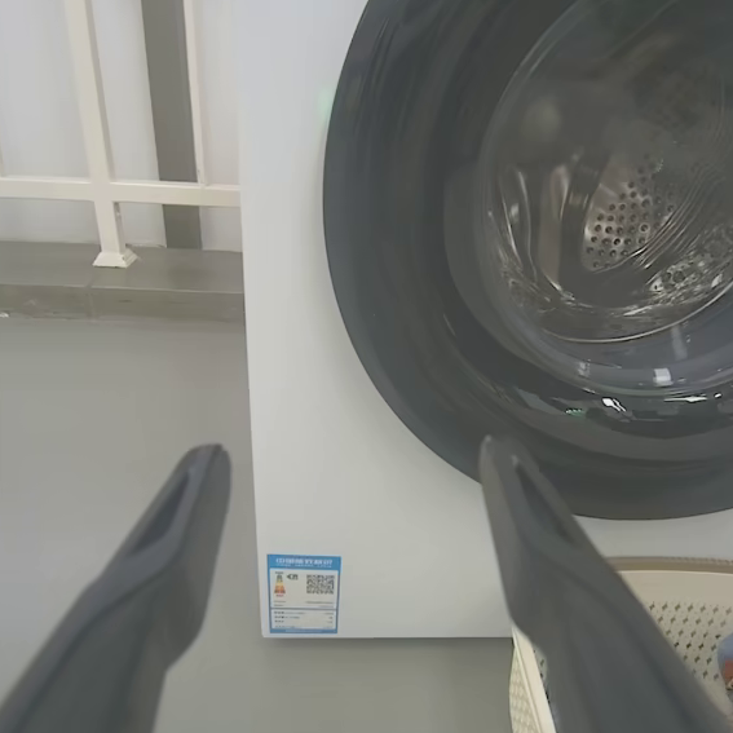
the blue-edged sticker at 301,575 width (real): 7 cm
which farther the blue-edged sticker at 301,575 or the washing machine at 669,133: the blue-edged sticker
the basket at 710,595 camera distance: 61 cm
